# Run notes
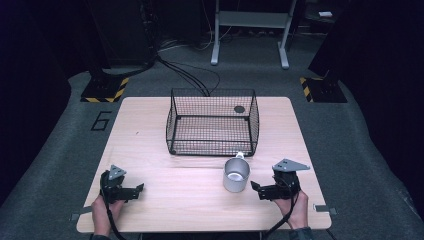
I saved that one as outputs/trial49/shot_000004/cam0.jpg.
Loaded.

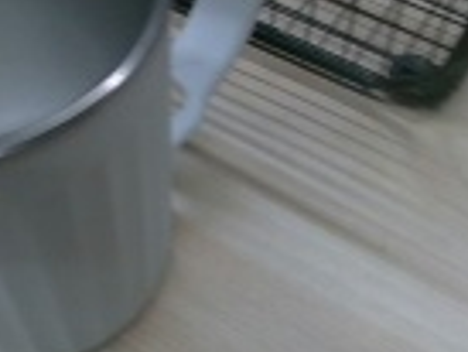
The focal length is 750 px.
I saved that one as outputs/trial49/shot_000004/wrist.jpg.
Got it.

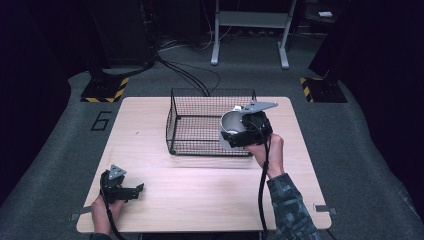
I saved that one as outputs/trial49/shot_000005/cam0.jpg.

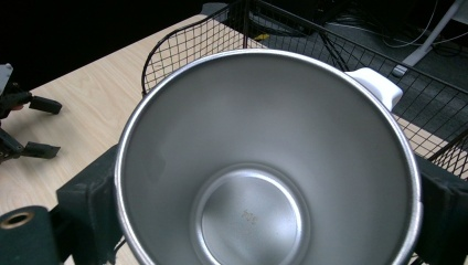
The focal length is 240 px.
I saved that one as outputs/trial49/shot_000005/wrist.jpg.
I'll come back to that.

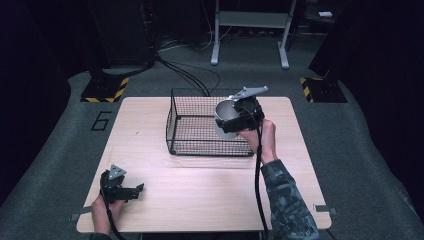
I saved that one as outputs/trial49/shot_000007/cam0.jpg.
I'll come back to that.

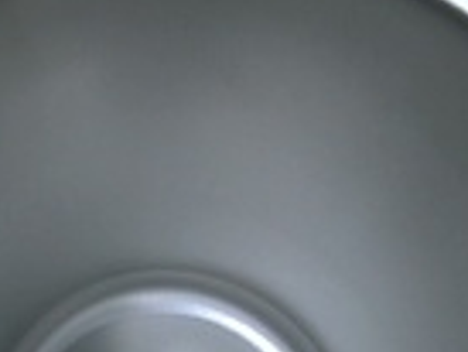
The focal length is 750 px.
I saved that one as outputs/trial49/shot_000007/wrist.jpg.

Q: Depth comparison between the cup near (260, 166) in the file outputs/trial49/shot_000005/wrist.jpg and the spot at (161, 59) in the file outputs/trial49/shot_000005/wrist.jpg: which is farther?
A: The spot at (161, 59) in the file outputs/trial49/shot_000005/wrist.jpg
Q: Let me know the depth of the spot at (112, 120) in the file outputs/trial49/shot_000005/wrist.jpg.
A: 0.414 m
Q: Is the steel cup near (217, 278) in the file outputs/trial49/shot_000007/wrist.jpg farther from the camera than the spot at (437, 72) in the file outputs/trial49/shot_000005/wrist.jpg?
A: No
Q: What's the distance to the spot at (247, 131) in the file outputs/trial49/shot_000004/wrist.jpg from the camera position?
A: 0.244 m
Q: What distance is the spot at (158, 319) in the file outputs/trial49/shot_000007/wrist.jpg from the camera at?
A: 0.104 m
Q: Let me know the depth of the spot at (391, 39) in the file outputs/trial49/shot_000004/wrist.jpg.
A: 0.266 m
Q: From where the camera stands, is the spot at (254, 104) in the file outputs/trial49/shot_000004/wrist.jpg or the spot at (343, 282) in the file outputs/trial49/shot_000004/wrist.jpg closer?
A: The spot at (343, 282) in the file outputs/trial49/shot_000004/wrist.jpg
